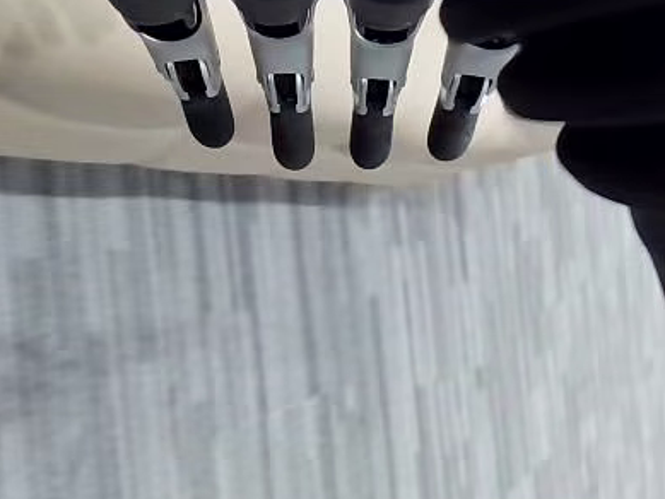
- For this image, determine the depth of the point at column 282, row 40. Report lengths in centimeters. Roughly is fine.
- Looks like 13 centimeters.
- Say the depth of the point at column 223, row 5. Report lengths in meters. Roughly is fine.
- Its depth is about 0.40 meters.
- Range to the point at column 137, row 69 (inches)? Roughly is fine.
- Estimated at 17 inches.
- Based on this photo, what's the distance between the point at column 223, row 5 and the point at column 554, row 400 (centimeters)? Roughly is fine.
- About 172 centimeters.
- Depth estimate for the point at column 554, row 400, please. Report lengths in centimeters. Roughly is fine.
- It's roughly 172 centimeters from the lens.
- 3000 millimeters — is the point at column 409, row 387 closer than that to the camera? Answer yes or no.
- Yes.
